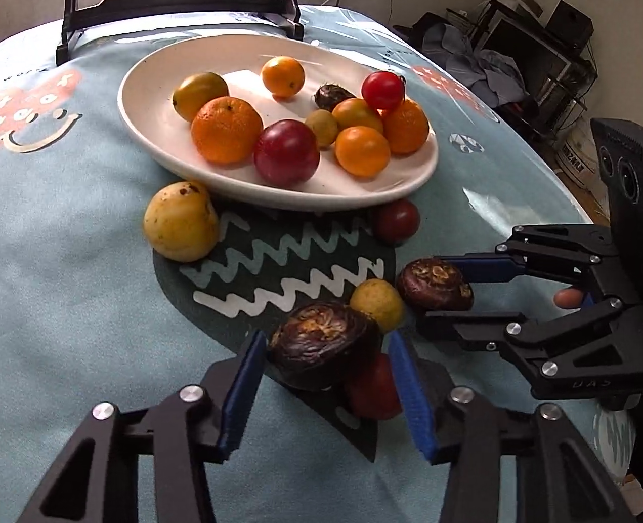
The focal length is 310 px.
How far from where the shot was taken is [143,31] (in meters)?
0.287

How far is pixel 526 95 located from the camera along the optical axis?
0.885 m

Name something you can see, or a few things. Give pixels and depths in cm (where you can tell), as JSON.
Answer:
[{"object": "dark wrinkled fruit", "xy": [323, 352], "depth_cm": 11.0}, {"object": "table", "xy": [49, 289]}]

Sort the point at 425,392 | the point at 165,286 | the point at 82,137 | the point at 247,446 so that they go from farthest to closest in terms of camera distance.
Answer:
the point at 82,137 → the point at 165,286 → the point at 247,446 → the point at 425,392

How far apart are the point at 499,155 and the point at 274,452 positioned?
0.385 meters

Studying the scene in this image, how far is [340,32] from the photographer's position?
0.443 meters

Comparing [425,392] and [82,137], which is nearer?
[425,392]

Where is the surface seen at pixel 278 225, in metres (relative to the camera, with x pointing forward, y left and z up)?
(0.174, 0.024, 0.020)

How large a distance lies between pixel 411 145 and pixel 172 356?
21.6 cm

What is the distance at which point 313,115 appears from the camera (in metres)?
0.205

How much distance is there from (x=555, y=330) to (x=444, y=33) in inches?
49.56

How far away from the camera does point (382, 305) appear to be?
0.474 feet

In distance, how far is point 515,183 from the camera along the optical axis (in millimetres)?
299

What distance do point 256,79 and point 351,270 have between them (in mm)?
211

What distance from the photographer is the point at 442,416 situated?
7.1cm

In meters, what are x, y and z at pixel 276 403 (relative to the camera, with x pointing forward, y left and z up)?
(0.125, 0.020, -0.062)

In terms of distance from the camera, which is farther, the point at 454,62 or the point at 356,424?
the point at 454,62

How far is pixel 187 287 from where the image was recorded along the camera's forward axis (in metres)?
0.142
